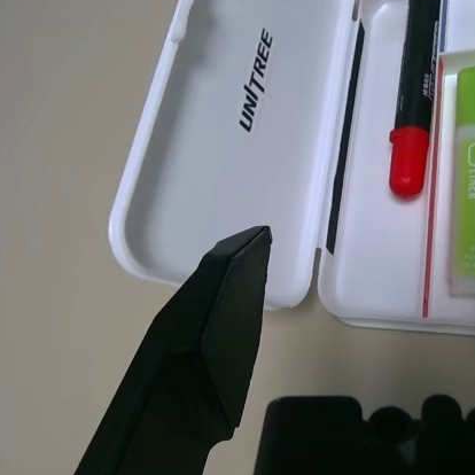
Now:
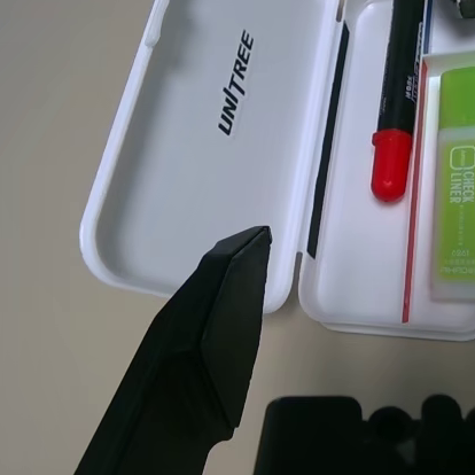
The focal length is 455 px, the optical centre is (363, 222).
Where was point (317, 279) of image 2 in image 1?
[335, 274]
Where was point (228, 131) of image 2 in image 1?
[249, 128]
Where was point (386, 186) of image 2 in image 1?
[404, 182]
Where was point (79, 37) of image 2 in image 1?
[95, 38]
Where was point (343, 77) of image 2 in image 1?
[359, 75]
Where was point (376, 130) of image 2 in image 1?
[394, 127]
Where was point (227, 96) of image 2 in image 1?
[248, 94]
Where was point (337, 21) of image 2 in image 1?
[353, 20]
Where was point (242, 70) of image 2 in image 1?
[262, 68]
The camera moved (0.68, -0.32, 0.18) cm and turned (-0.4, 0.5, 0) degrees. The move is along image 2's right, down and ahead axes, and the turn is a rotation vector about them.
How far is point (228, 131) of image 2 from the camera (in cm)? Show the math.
Match in image 1: (249, 128)
Lens distortion: small
Corrected for the turn = (249, 128) rotated by (0.4, -0.5, 0) degrees = (245, 124)
Shift in x = 245 - 228 = 17 px
Pixels from centre = 245 - 363 = -118 px
Depth = (focal length * move right - pixels from centre * move ahead) / shift = (455 * 0.68 - (-118) * 0.18) / 17 = (309.4 - (-21.24)) / 17 = 330.64 / 17 = 19.4 cm
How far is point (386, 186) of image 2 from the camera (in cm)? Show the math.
Match in image 1: (404, 182)
Lens distortion: small
Corrected for the turn = (404, 182) rotated by (0.4, -0.5, 0) degrees = (400, 179)
Shift in x = 400 - 386 = 14 px
Pixels from centre = 400 - 363 = 37 px
Depth = (focal length * move right - pixels from centre * move ahead) / shift = (455 * 0.68 - 37 * 0.18) / 14 = (309.4 - 6.66) / 14 = 302.74 / 14 = 21.6 cm
